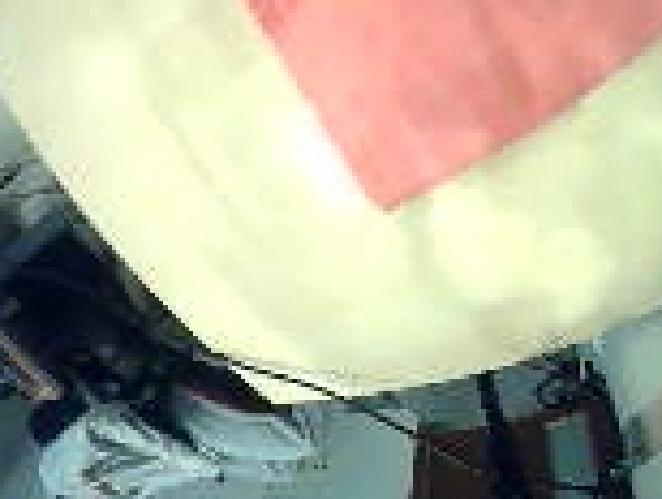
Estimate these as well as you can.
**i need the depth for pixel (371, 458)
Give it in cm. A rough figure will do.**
~152 cm

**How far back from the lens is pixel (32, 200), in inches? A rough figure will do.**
~56 in

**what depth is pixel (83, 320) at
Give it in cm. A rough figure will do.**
~154 cm

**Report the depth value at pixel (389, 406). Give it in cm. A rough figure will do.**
~170 cm

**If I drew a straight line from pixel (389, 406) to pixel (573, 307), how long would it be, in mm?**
~1692 mm

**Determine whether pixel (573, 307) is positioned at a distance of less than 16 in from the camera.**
Yes

